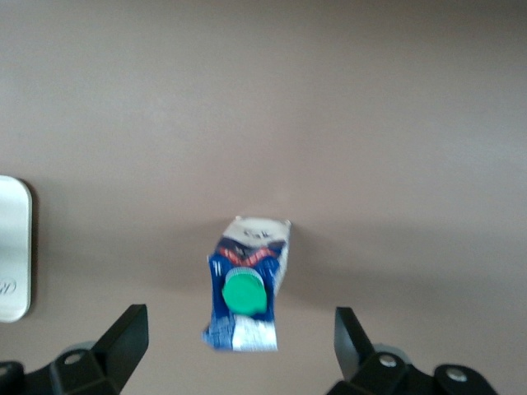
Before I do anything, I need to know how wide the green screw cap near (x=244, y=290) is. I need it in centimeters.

Looks like 3.3 centimeters.

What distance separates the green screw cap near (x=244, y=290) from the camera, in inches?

Estimated at 9.5 inches.

